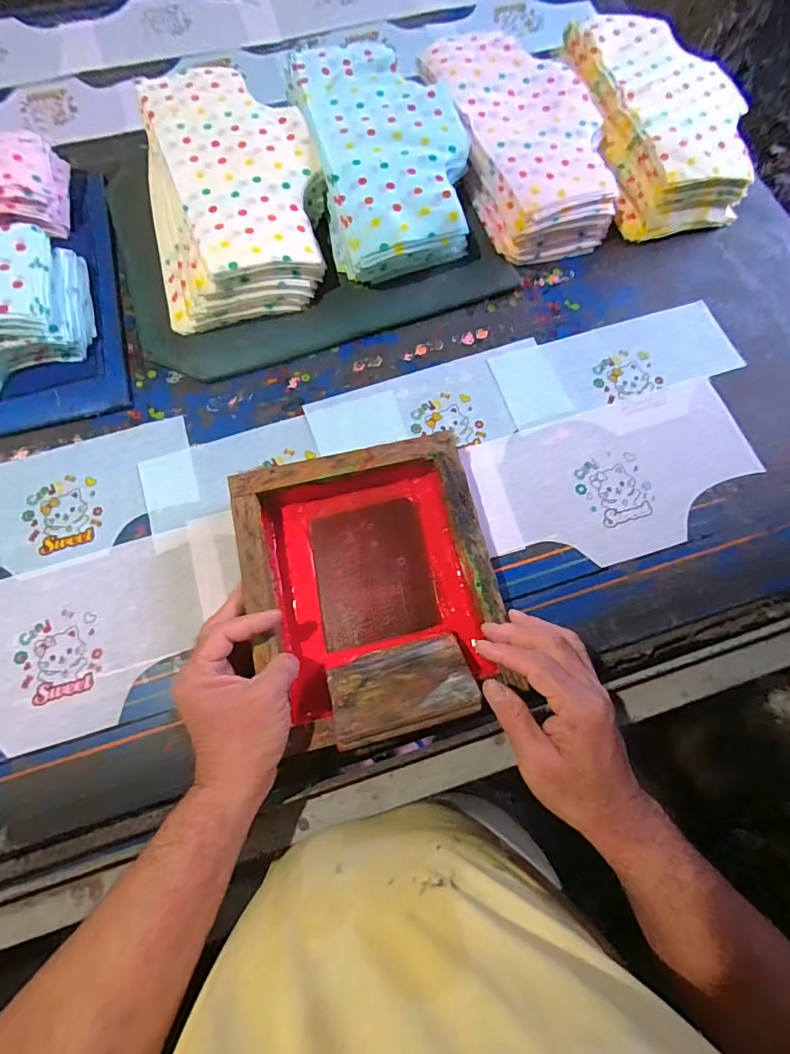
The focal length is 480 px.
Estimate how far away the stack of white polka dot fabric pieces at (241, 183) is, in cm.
57.7
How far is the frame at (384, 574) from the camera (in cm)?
44.7
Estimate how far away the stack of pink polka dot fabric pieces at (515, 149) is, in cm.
62.4
